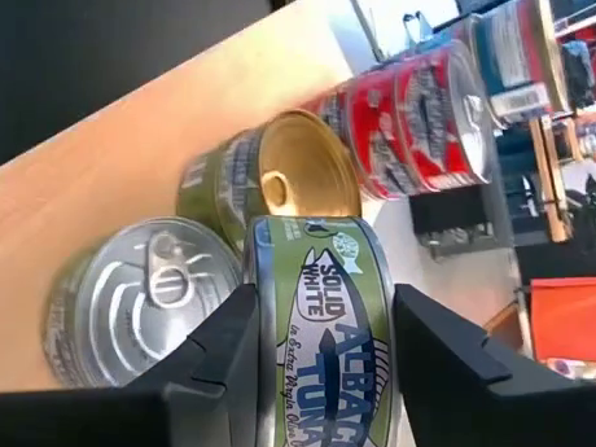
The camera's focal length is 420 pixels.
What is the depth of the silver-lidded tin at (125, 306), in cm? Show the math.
Physical size ≈ 8.5 cm
Edges: (52, 364), (216, 235)
Size in the image = √((216 - 52)² + (364 - 235)²) = 209 px
Depth = focal length · physical size / size in the image = 420 · 8.5 / 209 = 17.1 cm
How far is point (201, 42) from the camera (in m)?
0.468
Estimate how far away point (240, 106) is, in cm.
28.6
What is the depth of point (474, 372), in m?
0.063
